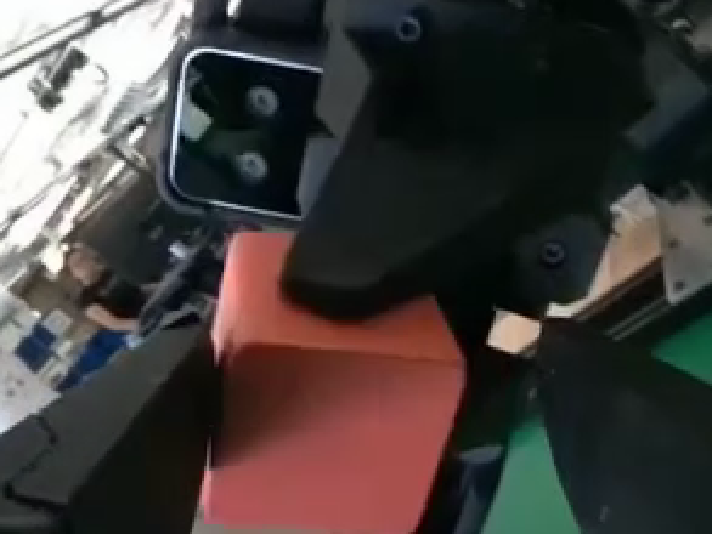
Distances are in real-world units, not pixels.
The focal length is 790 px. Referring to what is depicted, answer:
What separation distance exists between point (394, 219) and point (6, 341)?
576.8cm

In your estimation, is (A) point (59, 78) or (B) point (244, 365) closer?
(B) point (244, 365)

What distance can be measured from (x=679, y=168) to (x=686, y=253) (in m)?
0.090

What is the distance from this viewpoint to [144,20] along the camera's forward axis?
5055 millimetres

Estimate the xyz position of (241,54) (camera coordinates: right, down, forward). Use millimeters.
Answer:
(-29, -53, 193)

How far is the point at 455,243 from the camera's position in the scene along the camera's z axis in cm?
11.8

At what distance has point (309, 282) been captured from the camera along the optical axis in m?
0.105

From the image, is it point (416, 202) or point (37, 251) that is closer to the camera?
point (416, 202)

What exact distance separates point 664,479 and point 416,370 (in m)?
0.032

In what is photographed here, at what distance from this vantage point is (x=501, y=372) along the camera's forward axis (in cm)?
17.0

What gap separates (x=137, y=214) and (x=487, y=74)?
14.101 feet

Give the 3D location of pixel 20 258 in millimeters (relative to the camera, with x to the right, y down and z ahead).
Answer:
(-2302, -60, 5263)

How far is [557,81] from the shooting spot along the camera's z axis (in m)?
0.144

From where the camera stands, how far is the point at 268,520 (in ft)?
0.356

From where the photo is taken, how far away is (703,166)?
504 mm

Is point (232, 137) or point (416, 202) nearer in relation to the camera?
point (416, 202)

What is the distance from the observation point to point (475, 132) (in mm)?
146

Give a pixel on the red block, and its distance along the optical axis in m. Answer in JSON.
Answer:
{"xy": [326, 399], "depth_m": 0.102}
